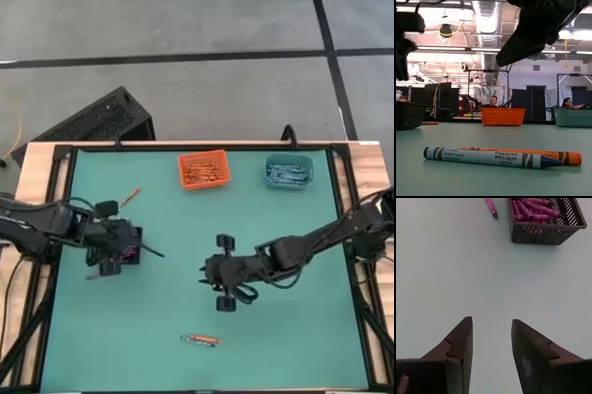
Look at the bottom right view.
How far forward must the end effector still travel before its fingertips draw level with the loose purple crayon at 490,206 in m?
0.274
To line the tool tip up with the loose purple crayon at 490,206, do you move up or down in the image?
up
